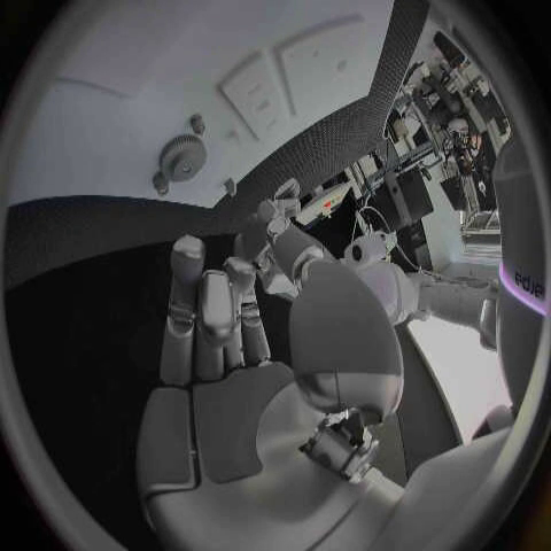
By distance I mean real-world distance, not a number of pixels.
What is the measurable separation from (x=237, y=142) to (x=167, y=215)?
0.542 ft

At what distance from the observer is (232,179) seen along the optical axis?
10.38 inches

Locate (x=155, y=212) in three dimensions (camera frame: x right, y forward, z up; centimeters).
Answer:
(-19.7, 21.3, 8.6)

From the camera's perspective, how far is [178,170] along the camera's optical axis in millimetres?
149

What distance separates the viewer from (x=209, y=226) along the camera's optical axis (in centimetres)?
40.2

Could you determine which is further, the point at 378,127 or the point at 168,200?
the point at 378,127

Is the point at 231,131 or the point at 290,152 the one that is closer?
the point at 231,131

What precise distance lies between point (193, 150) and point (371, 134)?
0.483m

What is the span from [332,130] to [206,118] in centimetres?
26.8

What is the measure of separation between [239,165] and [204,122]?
112 mm

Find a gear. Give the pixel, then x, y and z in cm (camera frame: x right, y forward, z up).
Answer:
[179,153], at (-10.3, 13.6, 11.1)

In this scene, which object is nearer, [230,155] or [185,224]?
[230,155]

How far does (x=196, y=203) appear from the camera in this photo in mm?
268

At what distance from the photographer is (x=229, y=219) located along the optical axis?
1.434 ft

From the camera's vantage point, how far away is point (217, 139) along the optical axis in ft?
0.548

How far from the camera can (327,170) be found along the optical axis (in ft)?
1.534

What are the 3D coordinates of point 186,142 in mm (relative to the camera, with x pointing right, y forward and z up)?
(-94, 133, 119)

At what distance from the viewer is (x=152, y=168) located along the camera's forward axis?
138 mm
